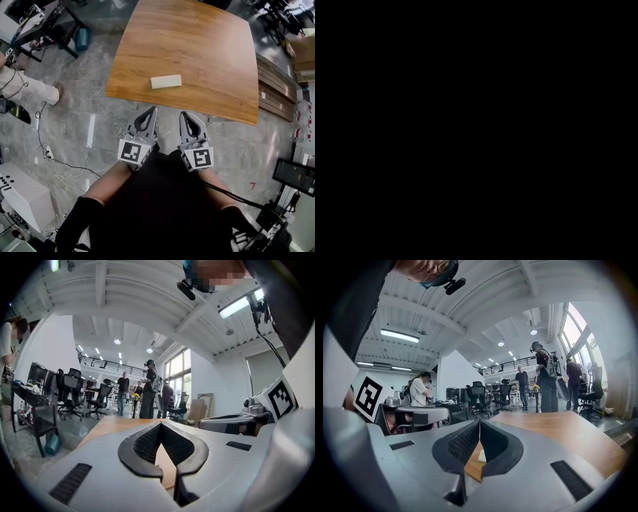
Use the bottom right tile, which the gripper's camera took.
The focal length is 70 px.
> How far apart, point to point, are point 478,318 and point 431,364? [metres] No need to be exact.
around 3.53 metres
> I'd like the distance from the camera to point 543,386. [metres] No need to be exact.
around 1.11 metres
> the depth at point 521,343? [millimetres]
around 5417 millimetres
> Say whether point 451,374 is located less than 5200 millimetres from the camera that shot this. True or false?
true
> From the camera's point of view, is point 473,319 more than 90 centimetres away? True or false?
true
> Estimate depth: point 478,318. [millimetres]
around 1472 millimetres
